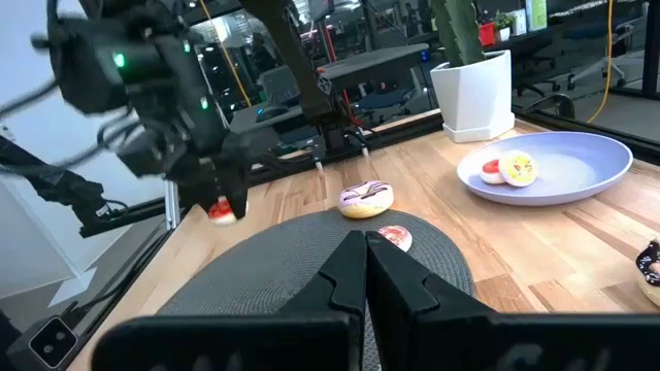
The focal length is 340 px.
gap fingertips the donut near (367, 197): 14.4 inches
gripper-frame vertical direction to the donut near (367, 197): down
